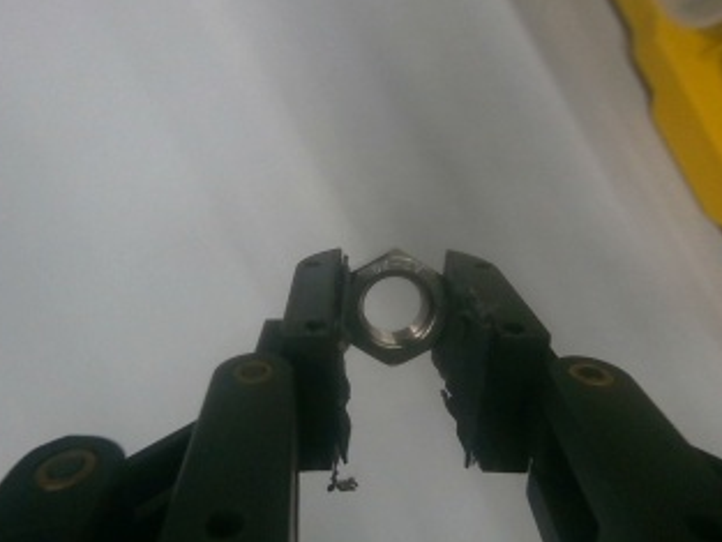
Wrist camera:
Before the grasp: does the small steel hex nut fit within a 3 cm grip aperture? Reply YES or NO.
YES.
